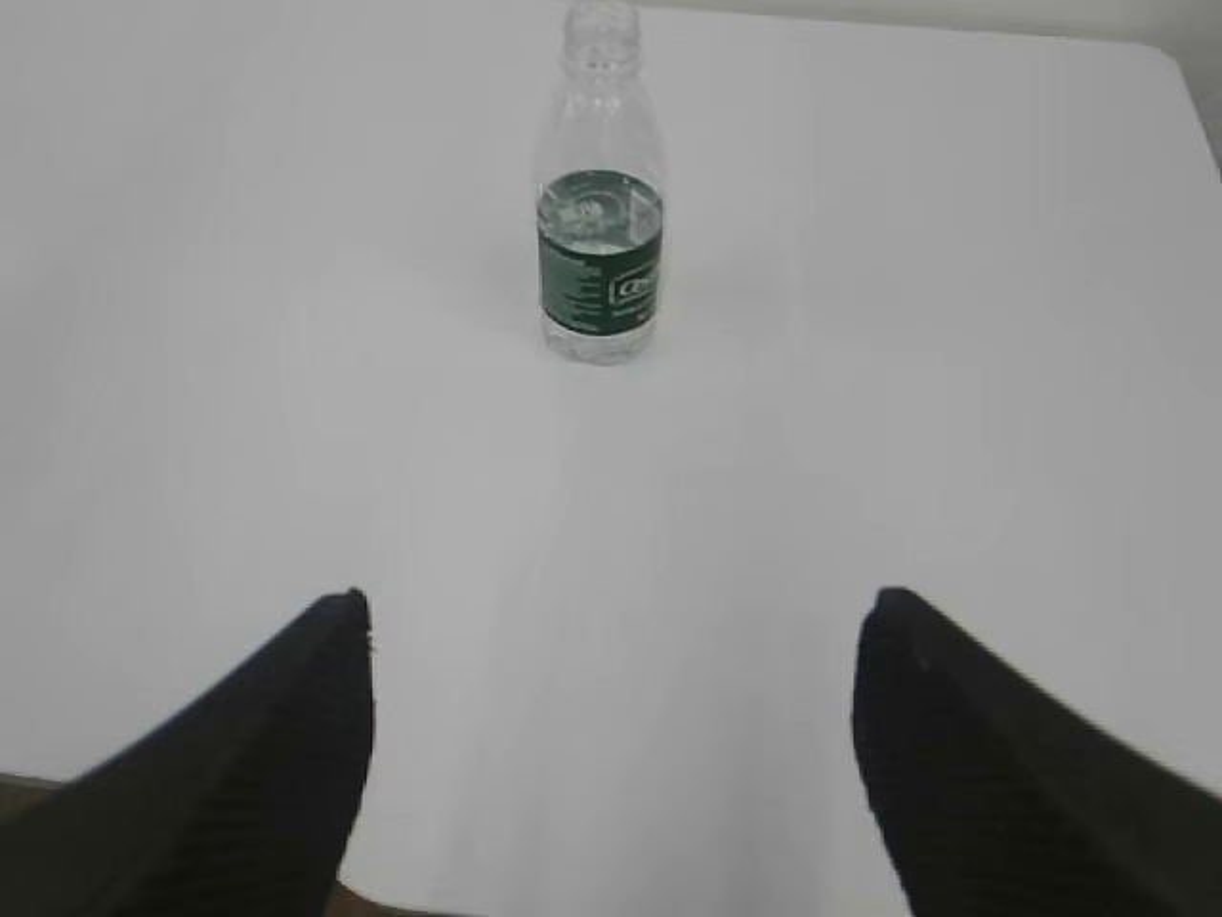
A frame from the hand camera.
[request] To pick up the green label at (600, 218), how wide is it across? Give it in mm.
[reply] 54 mm.
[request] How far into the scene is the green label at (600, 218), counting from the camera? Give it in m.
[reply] 0.398 m.
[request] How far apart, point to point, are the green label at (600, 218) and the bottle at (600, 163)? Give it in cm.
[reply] 2.4 cm.
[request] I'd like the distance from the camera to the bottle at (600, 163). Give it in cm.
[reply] 38.4 cm.
